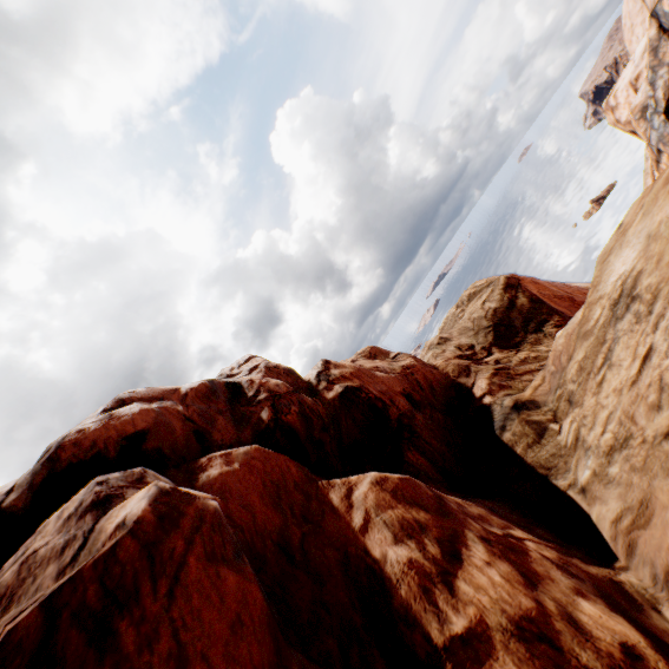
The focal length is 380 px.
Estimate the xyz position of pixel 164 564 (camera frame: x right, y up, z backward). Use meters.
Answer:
(-1.81, -2.47, -4.05)

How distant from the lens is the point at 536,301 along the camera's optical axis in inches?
716

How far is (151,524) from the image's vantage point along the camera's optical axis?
431 centimetres

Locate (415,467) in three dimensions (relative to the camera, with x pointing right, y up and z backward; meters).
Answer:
(2.48, -4.05, -11.23)

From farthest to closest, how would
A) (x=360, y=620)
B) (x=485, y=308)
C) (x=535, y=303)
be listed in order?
(x=485, y=308)
(x=535, y=303)
(x=360, y=620)

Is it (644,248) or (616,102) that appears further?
(616,102)

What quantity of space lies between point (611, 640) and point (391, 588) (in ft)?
9.52

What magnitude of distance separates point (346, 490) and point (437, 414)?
8.27m

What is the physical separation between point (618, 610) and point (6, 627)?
764cm

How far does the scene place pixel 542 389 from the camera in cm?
1240

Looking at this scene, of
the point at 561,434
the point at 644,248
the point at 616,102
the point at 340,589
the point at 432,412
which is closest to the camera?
the point at 340,589

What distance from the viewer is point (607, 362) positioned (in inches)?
344

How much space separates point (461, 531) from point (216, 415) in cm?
699

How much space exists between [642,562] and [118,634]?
27.0 ft

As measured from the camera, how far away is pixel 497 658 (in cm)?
441

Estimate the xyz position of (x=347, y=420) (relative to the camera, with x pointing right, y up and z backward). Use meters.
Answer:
(0.44, -2.84, -12.26)

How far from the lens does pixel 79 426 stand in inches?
316

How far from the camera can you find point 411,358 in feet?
62.3

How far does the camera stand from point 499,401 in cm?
1377

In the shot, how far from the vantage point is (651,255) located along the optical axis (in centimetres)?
795

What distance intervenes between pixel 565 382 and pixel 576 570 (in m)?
6.16

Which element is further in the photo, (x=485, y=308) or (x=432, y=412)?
(x=485, y=308)

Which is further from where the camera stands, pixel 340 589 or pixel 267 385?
pixel 267 385
